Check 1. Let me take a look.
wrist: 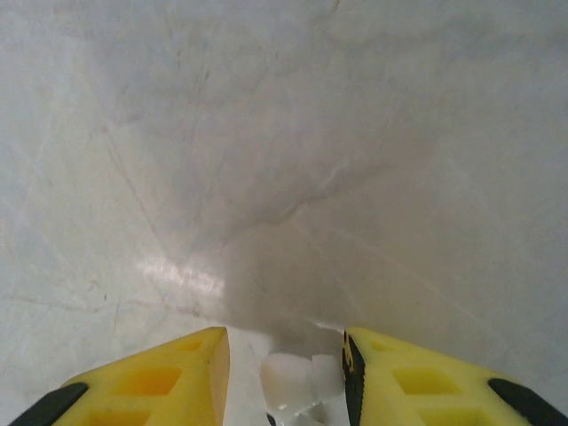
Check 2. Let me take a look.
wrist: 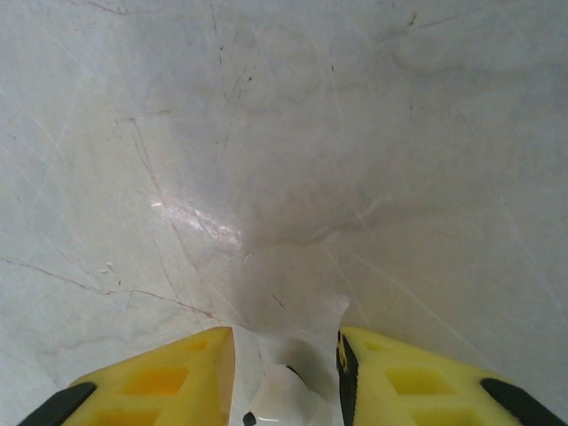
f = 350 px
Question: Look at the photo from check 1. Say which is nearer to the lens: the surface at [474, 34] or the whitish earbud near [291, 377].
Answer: The surface at [474, 34]

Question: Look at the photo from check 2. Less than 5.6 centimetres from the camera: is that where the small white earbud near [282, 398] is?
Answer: No

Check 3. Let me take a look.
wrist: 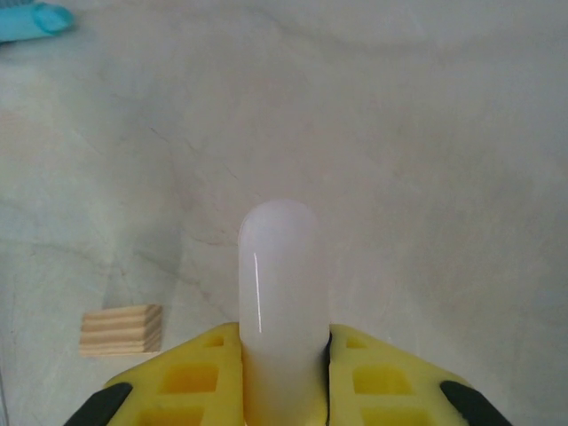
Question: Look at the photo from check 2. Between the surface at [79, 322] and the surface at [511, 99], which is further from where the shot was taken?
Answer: The surface at [79, 322]

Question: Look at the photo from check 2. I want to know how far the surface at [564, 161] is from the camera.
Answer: Around 6.3 centimetres

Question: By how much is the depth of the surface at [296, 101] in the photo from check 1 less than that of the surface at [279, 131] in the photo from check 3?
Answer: 14.0 centimetres

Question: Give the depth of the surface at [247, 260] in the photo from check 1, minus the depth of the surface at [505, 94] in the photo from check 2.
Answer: 3.3 centimetres

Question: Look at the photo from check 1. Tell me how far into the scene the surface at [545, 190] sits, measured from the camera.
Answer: Around 7.4 centimetres

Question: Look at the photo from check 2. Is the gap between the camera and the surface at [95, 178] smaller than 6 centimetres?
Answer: No

